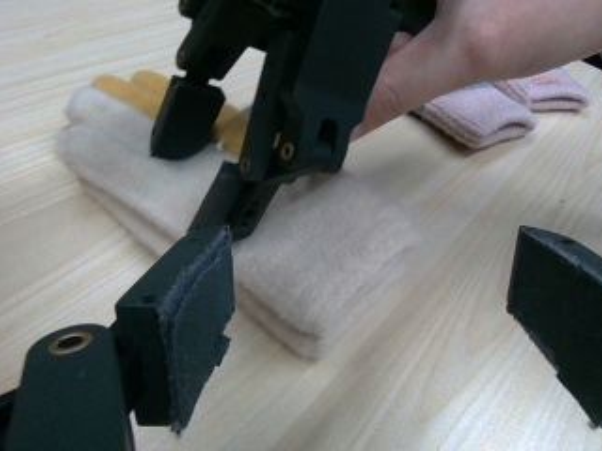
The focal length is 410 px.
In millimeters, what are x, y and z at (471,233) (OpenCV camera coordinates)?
(99, 5, 228)

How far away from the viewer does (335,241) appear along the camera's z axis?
0.179 m

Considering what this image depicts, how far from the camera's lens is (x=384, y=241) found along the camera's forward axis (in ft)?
0.597

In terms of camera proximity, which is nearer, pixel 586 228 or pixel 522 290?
pixel 522 290

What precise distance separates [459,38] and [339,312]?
111 mm

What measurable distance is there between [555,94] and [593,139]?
0.157ft

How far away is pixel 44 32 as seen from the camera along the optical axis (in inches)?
12.42

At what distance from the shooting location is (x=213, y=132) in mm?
207

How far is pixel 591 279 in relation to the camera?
2.81 inches

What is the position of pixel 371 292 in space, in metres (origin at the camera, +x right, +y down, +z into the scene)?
(0.034, 0.032, 0.195)

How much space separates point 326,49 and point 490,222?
168 mm

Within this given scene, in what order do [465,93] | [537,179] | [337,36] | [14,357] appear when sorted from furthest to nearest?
[465,93] > [537,179] > [14,357] > [337,36]

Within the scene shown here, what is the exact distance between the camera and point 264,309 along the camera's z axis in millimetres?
175

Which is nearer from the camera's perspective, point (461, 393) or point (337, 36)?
point (337, 36)

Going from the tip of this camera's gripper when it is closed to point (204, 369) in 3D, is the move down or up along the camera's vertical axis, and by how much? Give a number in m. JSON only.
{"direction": "down", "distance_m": 0.021}

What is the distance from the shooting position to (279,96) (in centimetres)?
12.8

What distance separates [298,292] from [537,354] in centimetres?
11.8

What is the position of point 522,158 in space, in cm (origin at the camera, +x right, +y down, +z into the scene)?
(16.0, -4.8, 28.2)

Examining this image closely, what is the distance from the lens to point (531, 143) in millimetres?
295

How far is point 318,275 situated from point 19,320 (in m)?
0.121

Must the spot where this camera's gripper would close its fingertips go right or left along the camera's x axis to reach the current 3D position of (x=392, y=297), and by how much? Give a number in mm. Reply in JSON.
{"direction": "right", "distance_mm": 25}

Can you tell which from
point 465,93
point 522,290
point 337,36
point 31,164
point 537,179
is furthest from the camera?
point 465,93

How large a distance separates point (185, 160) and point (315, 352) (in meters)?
0.109

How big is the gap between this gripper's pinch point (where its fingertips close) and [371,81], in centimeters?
5.5

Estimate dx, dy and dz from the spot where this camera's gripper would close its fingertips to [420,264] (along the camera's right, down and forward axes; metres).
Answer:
(0.043, 0.013, 0.099)

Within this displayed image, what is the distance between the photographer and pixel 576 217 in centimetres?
24.8
